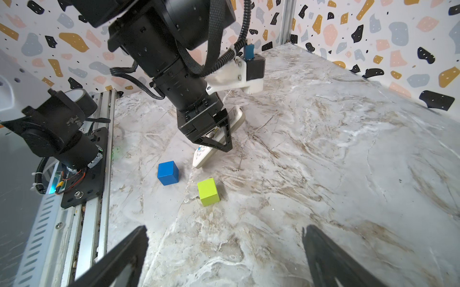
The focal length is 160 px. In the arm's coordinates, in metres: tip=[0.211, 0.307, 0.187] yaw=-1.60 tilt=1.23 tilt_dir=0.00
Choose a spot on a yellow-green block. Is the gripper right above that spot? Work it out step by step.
Yellow-green block: pixel (206, 186)
Where the gripper would land: (236, 275)
Gap right in the picture ≈ -0.042 m
Gap up in the picture ≈ 0.110 m
Picture right, in the arm's axes = (cos(yaw), sin(yaw)) = (cos(-1.60), sin(-1.60)) = (-0.029, -1.000)
Picture up, in the arm's axes = (-sin(yaw), cos(yaw)) = (1.000, -0.029)
Move = gap right × picture right + gap up × picture up = -0.042 × (-0.029, -1.000) + 0.110 × (1.000, -0.029) = (0.111, 0.039) m
Goal = tip + move = (0.211, 0.307) + (0.111, 0.039) = (0.322, 0.346) m
Distance to move = √(0.111² + 0.039²) = 0.118 m
Lined up (within 0.02 m)? 0.118 ≥ 0.02, so no
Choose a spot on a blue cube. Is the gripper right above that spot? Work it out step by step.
Blue cube: pixel (168, 170)
Where the gripper would land: (236, 275)
Gap right in the picture ≈ -0.116 m
Gap up in the picture ≈ 0.145 m
Picture right, in the arm's axes = (cos(yaw), sin(yaw)) = (cos(-1.60), sin(-1.60)) = (-0.029, -1.000)
Picture up, in the arm's axes = (-sin(yaw), cos(yaw)) = (1.000, -0.029)
Move = gap right × picture right + gap up × picture up = -0.116 × (-0.029, -1.000) + 0.145 × (1.000, -0.029) = (0.148, 0.112) m
Goal = tip + move = (0.211, 0.307) + (0.148, 0.112) = (0.359, 0.419) m
Distance to move = √(0.148² + 0.112²) = 0.186 m
Lined up (within 0.02 m)? 0.186 ≥ 0.02, so no
